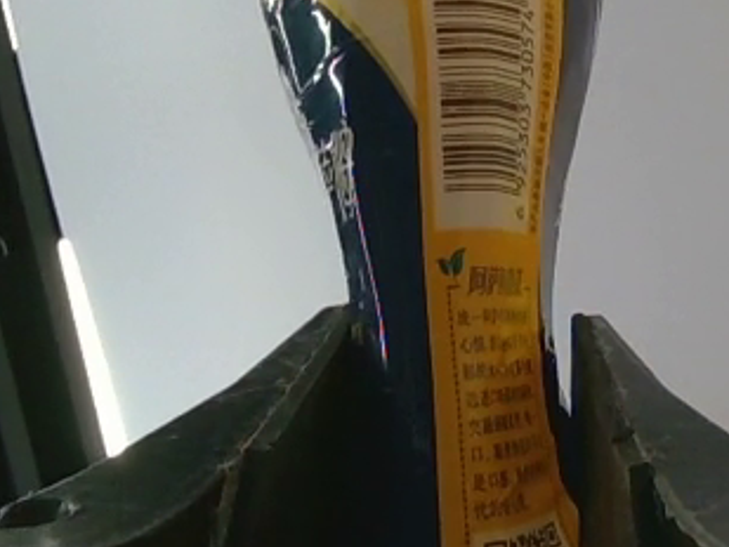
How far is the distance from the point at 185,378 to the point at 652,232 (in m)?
0.518

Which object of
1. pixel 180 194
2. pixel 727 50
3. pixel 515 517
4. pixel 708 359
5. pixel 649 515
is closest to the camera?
pixel 649 515

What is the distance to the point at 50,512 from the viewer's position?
0.257 feet

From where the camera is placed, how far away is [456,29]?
11.8 cm

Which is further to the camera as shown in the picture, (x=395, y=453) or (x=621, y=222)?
(x=621, y=222)

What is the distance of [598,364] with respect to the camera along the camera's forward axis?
4.42 inches

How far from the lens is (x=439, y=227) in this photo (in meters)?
0.115

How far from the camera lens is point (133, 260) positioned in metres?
0.944

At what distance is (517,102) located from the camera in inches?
4.68

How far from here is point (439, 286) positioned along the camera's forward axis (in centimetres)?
11.4

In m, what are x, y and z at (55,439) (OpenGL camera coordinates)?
(-0.336, -0.181, -1.109)

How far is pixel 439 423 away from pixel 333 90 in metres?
0.045

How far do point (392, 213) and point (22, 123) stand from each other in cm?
92.1

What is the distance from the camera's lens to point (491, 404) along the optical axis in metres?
0.113

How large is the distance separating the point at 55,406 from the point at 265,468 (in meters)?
1.057

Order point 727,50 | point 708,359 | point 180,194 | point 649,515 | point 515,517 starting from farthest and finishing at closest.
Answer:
point 180,194, point 708,359, point 727,50, point 515,517, point 649,515

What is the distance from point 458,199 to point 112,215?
0.862 m

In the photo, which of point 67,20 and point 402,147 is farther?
point 67,20

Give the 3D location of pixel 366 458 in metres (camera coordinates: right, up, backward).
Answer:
(0.001, -0.023, -0.119)

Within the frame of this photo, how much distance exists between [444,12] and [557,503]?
6.4 centimetres

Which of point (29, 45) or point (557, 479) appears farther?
point (29, 45)

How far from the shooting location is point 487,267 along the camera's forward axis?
11.5cm

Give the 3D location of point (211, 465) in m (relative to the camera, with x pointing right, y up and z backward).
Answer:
(-0.013, -0.017, -0.089)
